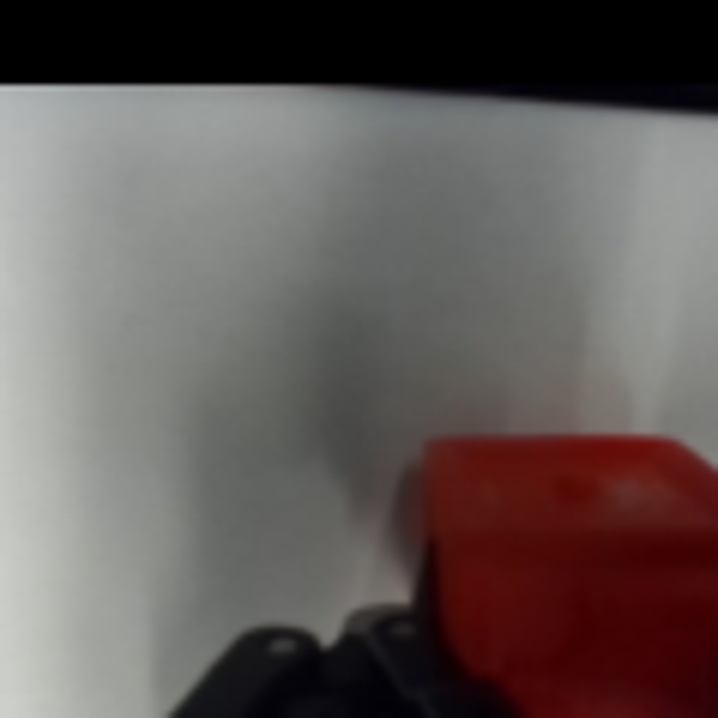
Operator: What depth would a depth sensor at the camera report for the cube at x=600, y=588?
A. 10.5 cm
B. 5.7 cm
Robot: A. 10.5 cm
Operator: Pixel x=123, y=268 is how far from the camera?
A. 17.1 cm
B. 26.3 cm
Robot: A. 17.1 cm
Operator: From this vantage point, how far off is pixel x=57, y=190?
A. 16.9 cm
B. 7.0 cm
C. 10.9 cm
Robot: A. 16.9 cm
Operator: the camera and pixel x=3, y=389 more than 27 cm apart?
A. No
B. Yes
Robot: A. No
